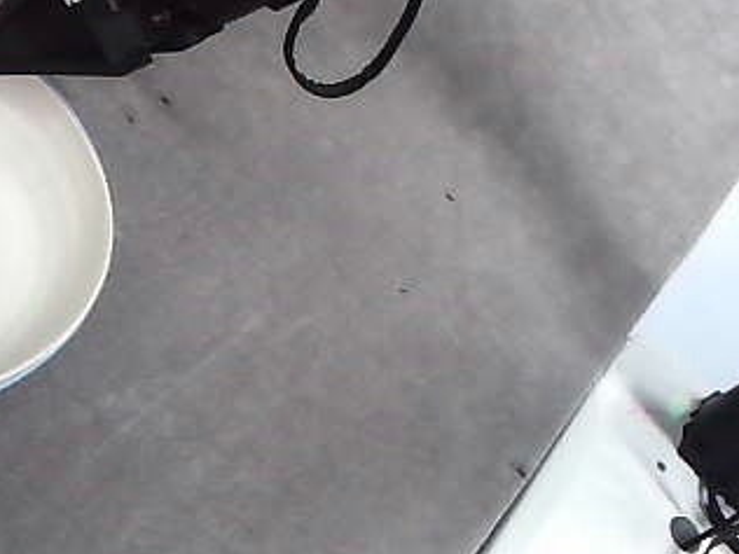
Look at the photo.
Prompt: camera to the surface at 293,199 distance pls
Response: Approximately 0.531 meters.

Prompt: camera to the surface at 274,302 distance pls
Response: Approximately 0.491 meters.

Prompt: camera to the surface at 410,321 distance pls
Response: Approximately 0.531 meters.

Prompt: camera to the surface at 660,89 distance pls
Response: Approximately 0.781 meters.

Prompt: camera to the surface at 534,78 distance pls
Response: Approximately 0.702 meters.

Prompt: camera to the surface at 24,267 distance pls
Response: Approximately 0.427 meters.

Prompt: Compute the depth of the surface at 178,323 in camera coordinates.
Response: Its depth is about 0.456 meters.

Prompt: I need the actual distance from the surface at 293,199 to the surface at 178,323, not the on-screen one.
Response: Somewhere around 0.105 meters.

